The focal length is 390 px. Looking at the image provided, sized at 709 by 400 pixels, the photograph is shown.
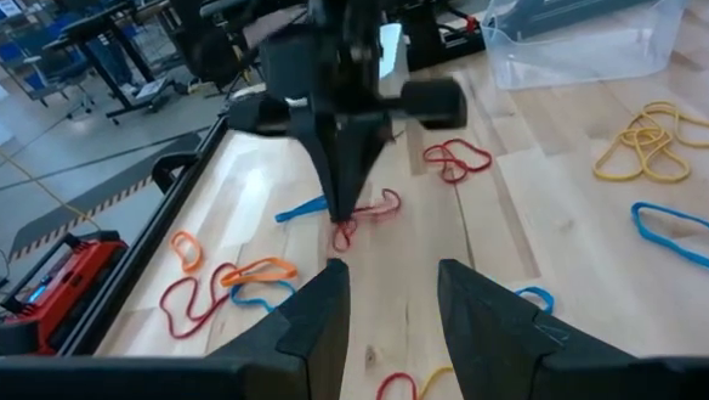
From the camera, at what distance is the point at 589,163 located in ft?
1.129

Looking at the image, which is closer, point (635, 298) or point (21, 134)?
point (635, 298)

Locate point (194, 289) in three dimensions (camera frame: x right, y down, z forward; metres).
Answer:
(-0.160, 0.090, 0.392)

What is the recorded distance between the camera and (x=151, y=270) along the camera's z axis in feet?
1.460

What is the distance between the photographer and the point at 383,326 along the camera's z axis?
28.9cm

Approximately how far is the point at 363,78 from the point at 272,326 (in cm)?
23.9

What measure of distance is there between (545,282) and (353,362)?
14.6 centimetres

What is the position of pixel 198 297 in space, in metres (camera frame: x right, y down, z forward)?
(-0.152, 0.095, 0.383)

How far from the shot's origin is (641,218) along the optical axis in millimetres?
284

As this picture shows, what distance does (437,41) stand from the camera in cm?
60.5

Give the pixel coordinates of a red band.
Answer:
(368, 212)

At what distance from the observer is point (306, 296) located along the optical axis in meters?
0.081

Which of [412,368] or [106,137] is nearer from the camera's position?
[412,368]

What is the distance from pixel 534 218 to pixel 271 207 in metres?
0.284

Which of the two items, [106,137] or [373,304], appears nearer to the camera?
[373,304]

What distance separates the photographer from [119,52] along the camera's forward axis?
4194 millimetres

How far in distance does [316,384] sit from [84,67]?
5700mm

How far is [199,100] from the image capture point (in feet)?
12.805
